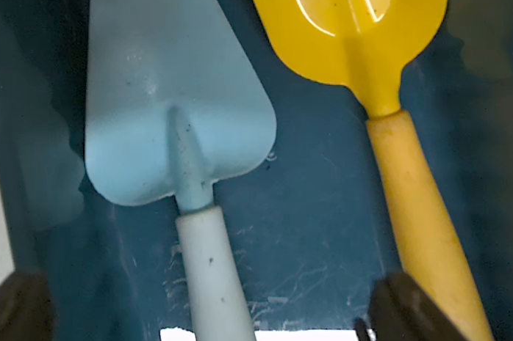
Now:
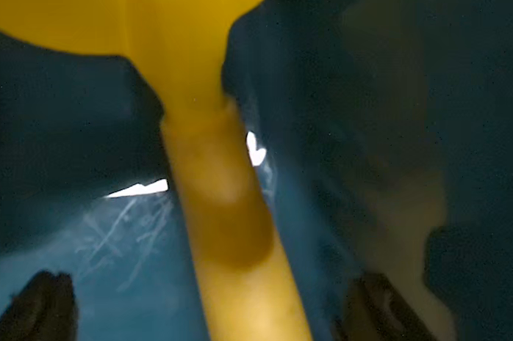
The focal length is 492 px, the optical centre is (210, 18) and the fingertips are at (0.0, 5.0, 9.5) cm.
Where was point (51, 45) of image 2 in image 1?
[315, 77]
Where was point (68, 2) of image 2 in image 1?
[322, 57]
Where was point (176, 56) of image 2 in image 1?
[373, 82]
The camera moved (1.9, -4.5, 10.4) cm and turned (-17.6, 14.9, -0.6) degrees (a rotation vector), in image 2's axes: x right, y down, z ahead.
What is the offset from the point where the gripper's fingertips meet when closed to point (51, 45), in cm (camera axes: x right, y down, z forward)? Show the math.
Same point in image 1: (315, 77)
Lens distortion: small
Corrected for the turn = (315, 77) rotated by (17.6, -14.9, 0.6) degrees = (185, -76)
Disparity in x = 185 - 51 = 134 px
Pixels from centre = 185 - 210 = -25 px
Depth = (focal length · move right - pixels from centre · move ahead) / disparity = (492 · 1.9 - (-25) · 10.4) / 134 = (934.8 - (-260)) / 134 = 1194.8 / 134 = 8.9 cm
Right of the camera = (x - centre x) · depth / focal length = (51 - 210) · 8.9 / 492 = -2.9 cm
Down from the camera = (y - centre y) · depth / focal length = (45 - 18) · 8.9 / 492 = 0.5 cm
Offset = (right, down, depth) - fingertips = (-2.9, 0.5, 8.9) - (0.0, 5.0, 9.5) = (-2.9, -4.5, -0.6) cm
Between the fingers? no
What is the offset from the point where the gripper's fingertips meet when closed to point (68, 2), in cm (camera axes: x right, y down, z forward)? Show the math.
Same point in image 1: (322, 57)
Lens distortion: small
Corrected for the turn = (322, 57) rotated by (17.6, -14.9, 0.6) degrees = (193, -96)
Disparity in x = 193 - 68 = 125 px
Pixels from centre = 193 - 210 = -17 px
Depth = (focal length · move right - pixels from centre · move ahead) / disparity = (492 · 1.9 - (-17) · 10.4) / 125 = (934.8 - (-176.8)) / 125 = 1111.6 / 125 = 8.9 cm
Right of the camera = (x - centre x) · depth / focal length = (68 - 210) · 8.9 / 492 = -2.6 cm
Down from the camera = (y - centre y) · depth / focal length = (2 - 18) · 8.9 / 492 = -0.3 cm
Offset = (right, down, depth) - fingertips = (-2.6, -0.3, 8.9) - (0.0, 5.0, 9.5) = (-2.6, -5.3, -0.6) cm
Between the fingers? no
